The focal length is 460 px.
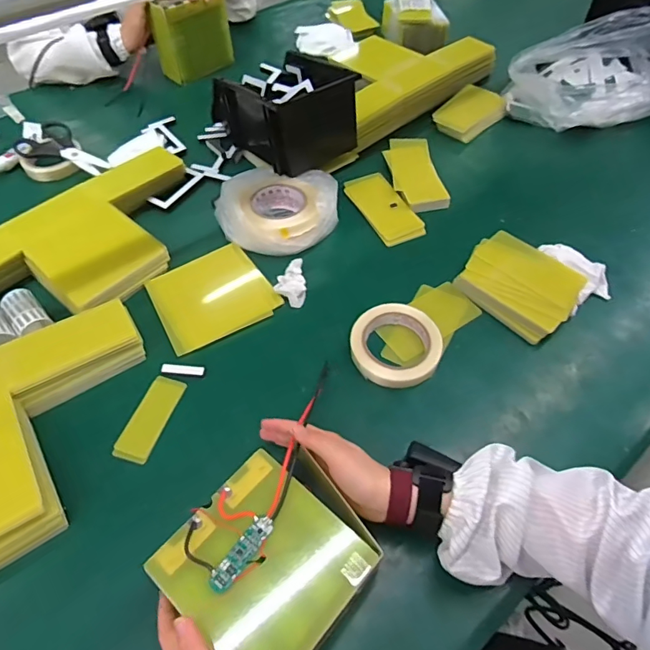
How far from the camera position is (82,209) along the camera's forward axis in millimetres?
677

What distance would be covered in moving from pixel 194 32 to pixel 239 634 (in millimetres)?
996

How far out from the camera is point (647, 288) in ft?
2.088

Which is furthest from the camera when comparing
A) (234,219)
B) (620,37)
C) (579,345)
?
(620,37)

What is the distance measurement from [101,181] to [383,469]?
595mm

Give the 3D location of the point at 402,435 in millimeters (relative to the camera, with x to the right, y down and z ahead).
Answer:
(88, 125, 523)

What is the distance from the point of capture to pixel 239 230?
26.44 inches

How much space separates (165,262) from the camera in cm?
65.7

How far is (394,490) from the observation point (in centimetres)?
41.8

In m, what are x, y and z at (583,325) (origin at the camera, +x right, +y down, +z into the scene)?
(0.336, 0.001, 0.601)

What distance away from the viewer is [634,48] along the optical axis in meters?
0.883

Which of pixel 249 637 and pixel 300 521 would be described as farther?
pixel 300 521

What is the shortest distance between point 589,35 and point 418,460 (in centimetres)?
87.6

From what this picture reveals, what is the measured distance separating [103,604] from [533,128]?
971 mm

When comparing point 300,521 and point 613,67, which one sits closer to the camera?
point 300,521

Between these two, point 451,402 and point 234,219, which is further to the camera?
point 234,219

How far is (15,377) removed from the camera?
0.517 m

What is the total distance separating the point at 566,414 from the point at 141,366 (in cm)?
50.7

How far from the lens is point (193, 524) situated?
0.400m

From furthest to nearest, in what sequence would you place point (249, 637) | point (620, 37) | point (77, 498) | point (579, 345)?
point (620, 37) > point (579, 345) > point (77, 498) > point (249, 637)

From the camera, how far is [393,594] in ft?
1.420

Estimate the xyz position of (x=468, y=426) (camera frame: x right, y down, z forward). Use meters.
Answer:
(0.163, 0.116, 0.528)

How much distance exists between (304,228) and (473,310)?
0.263 meters
